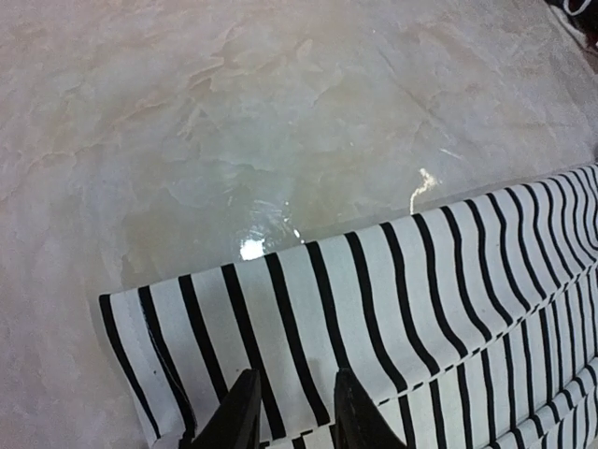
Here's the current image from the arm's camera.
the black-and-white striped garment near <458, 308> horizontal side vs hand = Right.
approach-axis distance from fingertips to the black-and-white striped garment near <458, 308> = 5.4 centimeters.
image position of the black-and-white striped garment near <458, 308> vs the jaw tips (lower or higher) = Higher.
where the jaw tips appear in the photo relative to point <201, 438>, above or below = Above.
